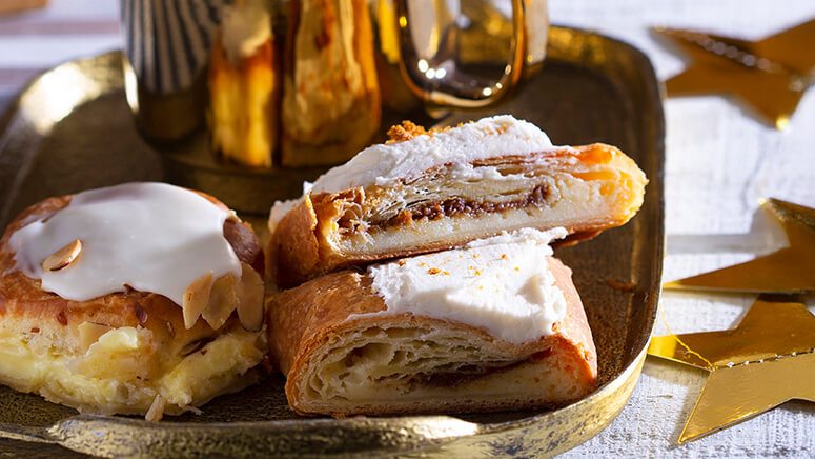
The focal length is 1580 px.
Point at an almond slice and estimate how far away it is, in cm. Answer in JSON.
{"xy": [250, 299], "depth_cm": 43.1}
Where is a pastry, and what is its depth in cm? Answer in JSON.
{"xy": [450, 197], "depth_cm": 43.3}
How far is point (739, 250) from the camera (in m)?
0.49
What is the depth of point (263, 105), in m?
0.49
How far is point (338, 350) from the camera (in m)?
0.41
